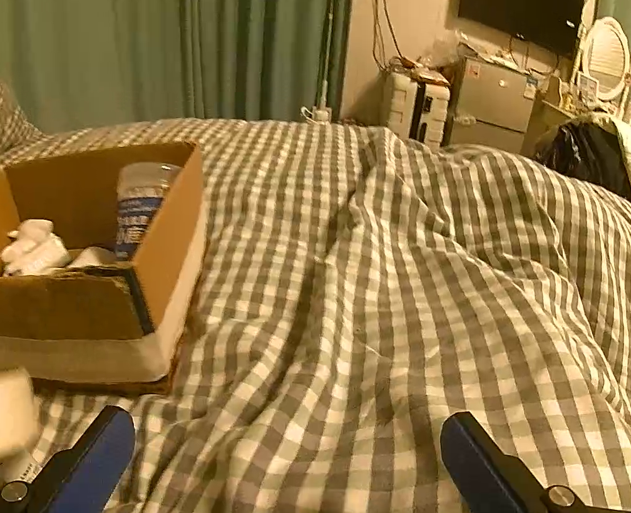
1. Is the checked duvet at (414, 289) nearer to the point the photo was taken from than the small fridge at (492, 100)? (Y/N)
Y
